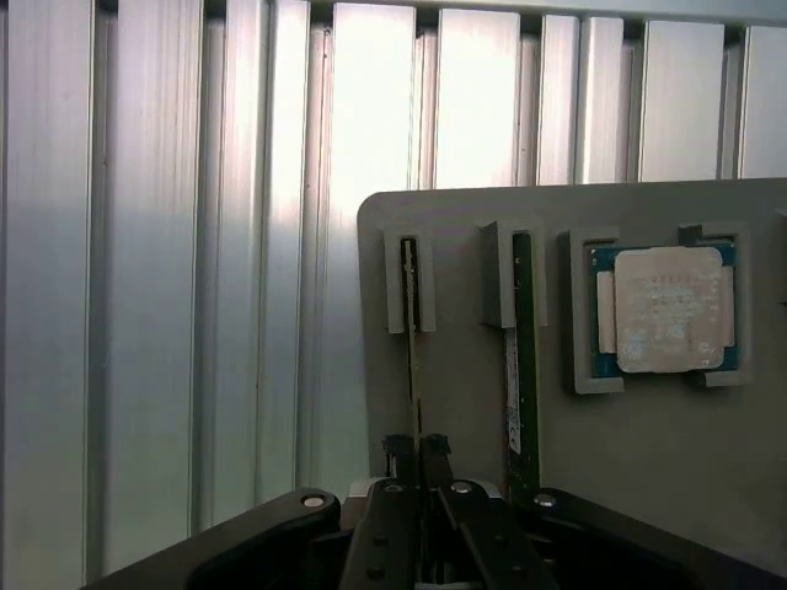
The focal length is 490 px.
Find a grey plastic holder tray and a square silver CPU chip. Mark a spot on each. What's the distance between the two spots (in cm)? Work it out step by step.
Grey plastic holder tray: pixel (684, 455), depth: about 17.8 cm
Square silver CPU chip: pixel (668, 288), depth: about 16.3 cm
Difference across the image: about 6.4 cm
Depth difference = 17.8 - 16.3 = 1.5 cm
Total distance = sqrt(difference across the image^2 + depth difference^2) = sqrt(6.4^2 + 1.5^2) = 6.6 cm
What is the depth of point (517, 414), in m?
0.162
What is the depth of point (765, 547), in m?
0.181
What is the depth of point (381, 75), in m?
0.182
